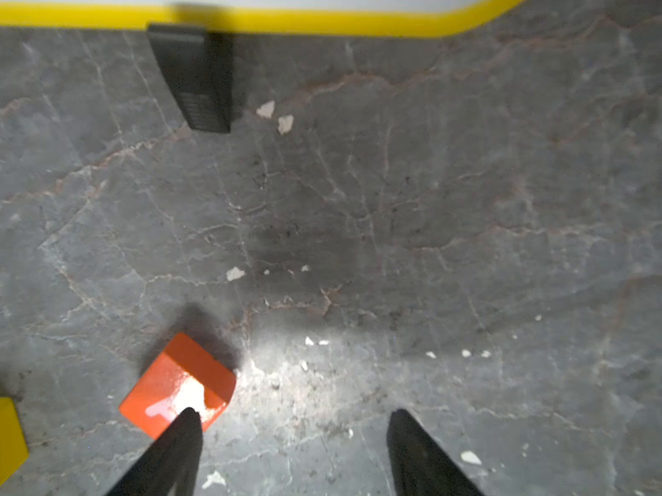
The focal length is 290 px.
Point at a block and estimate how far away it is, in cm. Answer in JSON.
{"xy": [178, 386], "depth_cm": 10.1}
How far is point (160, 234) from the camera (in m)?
0.104
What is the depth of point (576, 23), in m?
0.086
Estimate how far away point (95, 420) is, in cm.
12.2
